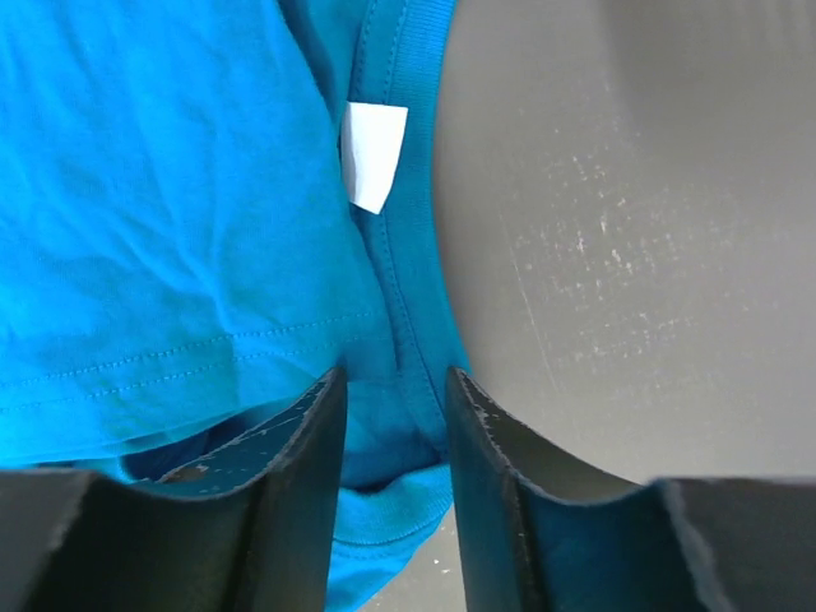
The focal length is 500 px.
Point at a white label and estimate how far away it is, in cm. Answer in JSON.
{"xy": [372, 134], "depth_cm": 13.0}
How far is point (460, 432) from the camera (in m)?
0.116
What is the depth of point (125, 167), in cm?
13.1
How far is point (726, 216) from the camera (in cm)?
13.3
